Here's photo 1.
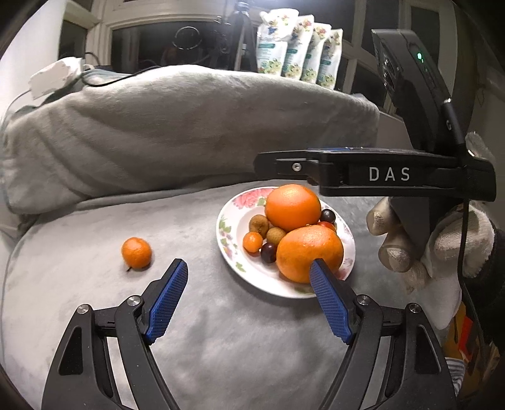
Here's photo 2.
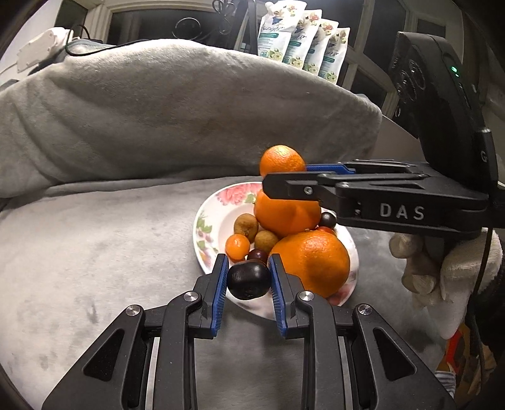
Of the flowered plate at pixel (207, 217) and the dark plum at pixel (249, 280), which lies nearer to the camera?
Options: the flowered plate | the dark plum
the dark plum
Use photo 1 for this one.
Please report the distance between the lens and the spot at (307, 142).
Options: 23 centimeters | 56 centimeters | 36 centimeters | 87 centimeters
36 centimeters
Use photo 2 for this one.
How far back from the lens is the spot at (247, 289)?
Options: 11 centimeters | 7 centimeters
11 centimeters
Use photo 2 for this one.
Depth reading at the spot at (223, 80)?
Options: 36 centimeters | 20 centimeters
20 centimeters
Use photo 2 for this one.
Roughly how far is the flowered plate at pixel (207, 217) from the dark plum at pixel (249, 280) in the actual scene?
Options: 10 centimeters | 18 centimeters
10 centimeters
